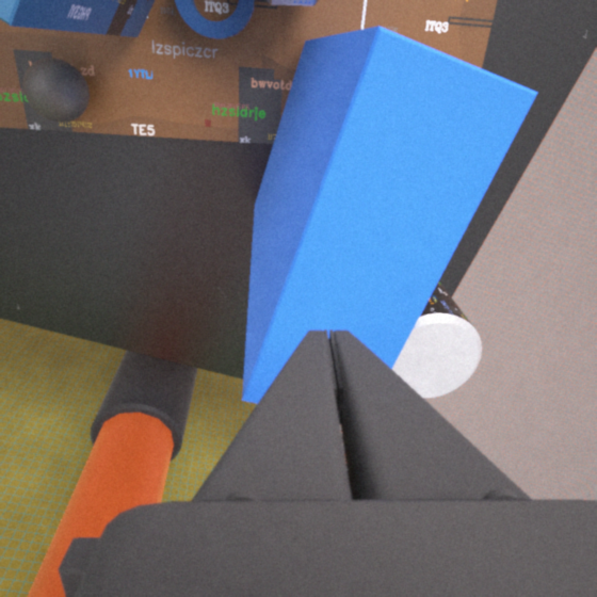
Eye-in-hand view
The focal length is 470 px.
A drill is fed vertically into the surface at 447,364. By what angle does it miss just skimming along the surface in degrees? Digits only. 90
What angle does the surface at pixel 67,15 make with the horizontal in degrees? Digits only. 90
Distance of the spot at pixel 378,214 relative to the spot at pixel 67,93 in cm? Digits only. 26.3
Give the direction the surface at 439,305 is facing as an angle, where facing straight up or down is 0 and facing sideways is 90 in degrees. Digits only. 90
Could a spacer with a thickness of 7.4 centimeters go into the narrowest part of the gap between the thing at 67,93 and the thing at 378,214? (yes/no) yes
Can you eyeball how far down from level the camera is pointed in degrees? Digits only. 62
